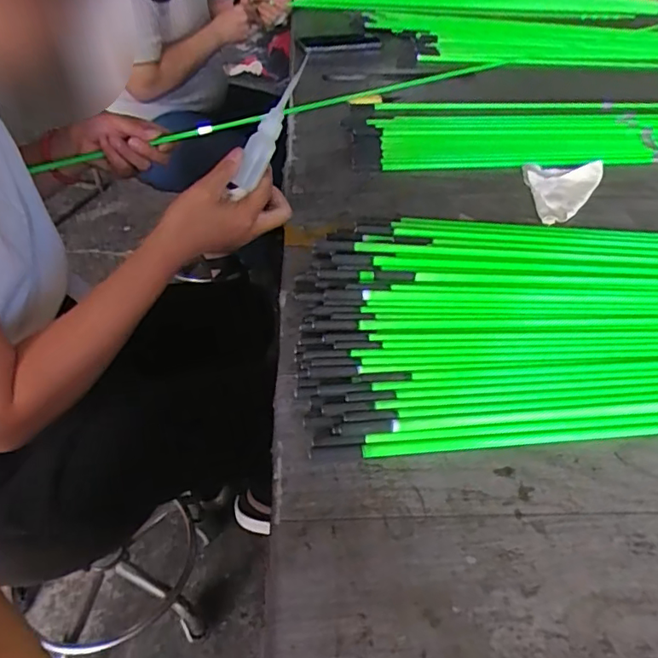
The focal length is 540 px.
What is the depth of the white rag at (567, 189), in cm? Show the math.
Opposite edges: (522, 175), (603, 175)
True size: about 10.0 cm
Size in the image = 603 - 522 = 81 px
Depth = focal length * true size / size in the image = 540 * 10.0 / 81 = 66.7 cm
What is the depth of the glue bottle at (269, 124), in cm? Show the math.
Opposite edges: (307, 53), (247, 194)
True size: about 15.7 cm
Size in the image = sqrt((307 - 247)^2 + (194 - 53)^2) = 153 px
Depth = focal length * true size / size in the image = 540 * 15.7 / 153 = 55.4 cm
